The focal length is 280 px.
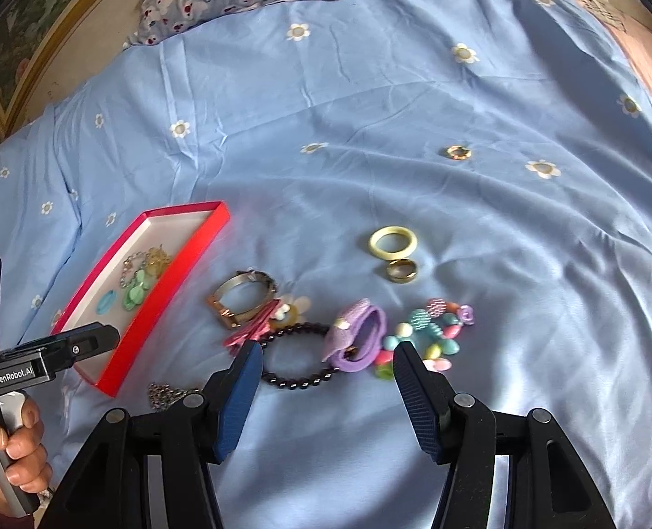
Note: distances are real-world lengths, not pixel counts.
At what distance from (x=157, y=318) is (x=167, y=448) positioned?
25.2 centimetres

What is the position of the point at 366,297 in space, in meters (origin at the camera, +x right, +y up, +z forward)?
(0.029, -0.024, 0.203)

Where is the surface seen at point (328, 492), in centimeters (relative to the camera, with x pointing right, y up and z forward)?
(0.2, -11.3, 10.6)

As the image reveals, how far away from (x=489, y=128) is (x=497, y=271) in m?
0.285

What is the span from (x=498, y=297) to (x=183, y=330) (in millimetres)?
261

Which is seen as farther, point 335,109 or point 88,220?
point 88,220

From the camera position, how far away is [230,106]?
49.5cm

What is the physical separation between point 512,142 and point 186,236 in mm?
480

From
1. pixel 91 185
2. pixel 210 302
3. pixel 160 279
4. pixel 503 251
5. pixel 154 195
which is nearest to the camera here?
pixel 503 251

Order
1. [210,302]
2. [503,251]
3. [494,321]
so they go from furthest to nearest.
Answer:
[210,302]
[503,251]
[494,321]

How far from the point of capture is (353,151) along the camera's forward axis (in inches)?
14.05

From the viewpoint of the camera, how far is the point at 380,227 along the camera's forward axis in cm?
24.9

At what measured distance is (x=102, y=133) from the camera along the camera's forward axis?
20.78 inches

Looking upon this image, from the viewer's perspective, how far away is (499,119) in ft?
1.096

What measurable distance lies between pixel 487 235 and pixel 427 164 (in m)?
0.118

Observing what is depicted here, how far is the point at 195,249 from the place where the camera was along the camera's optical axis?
1.035ft

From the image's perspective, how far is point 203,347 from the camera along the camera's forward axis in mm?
212

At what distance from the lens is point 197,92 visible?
0.488 m

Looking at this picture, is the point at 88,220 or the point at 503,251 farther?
the point at 88,220

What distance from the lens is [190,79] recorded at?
0.475 metres

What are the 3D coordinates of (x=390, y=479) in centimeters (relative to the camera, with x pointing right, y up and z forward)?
(3.1, -10.4, 10.4)

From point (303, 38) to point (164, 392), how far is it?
0.615 meters

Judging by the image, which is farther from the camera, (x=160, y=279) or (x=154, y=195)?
(x=154, y=195)
